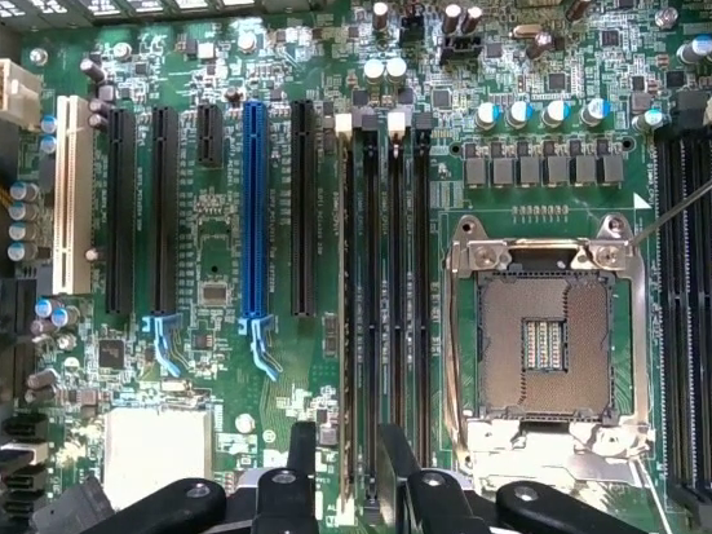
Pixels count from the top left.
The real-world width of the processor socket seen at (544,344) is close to 49 millimetres.
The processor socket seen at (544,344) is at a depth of 201 millimetres.
